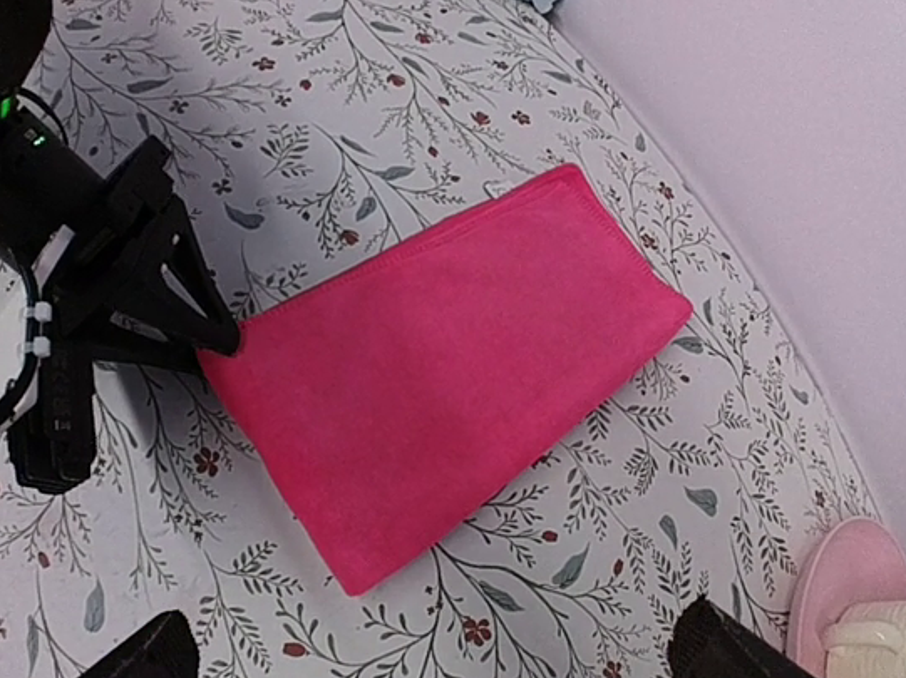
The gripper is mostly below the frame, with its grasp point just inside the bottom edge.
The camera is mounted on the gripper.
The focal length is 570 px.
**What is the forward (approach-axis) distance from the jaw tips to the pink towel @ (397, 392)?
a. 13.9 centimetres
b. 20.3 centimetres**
b. 20.3 centimetres

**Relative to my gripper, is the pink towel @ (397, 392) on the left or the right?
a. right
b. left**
b. left

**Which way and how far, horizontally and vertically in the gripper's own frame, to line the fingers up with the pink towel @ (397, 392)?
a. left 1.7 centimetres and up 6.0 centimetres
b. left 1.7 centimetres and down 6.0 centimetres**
b. left 1.7 centimetres and down 6.0 centimetres

